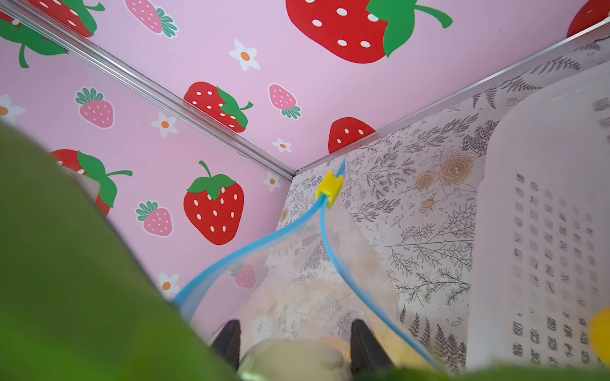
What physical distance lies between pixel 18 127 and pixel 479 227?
81.7cm

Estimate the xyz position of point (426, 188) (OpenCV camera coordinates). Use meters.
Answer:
(0.170, -0.002, 0.353)

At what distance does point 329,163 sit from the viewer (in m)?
0.622

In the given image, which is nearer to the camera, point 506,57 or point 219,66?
point 506,57

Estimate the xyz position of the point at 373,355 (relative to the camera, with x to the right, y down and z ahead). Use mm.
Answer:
(20, 46, 74)

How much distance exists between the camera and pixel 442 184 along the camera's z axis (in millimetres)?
335

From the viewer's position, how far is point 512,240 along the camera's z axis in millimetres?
162

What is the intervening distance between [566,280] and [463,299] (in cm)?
10.1

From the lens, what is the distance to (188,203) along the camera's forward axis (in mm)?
663

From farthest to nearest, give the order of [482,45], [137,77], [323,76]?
[137,77], [323,76], [482,45]

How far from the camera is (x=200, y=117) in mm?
695

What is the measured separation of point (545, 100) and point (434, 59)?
238mm

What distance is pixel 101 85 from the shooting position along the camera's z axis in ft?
1.968

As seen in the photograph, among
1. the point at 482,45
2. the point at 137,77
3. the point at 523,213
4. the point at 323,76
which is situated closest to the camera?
the point at 523,213

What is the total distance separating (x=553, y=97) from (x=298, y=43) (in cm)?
35.7

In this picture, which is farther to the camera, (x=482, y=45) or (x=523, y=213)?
(x=482, y=45)

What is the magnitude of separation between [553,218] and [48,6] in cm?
90.0

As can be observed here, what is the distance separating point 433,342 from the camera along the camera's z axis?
0.262 metres

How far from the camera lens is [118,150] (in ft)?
1.959

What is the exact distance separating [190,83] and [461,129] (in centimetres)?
58.4

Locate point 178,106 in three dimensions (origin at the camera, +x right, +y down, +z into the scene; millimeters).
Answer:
(-349, -215, 670)

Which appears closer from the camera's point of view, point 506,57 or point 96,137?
point 506,57

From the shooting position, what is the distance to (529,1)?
28.8cm
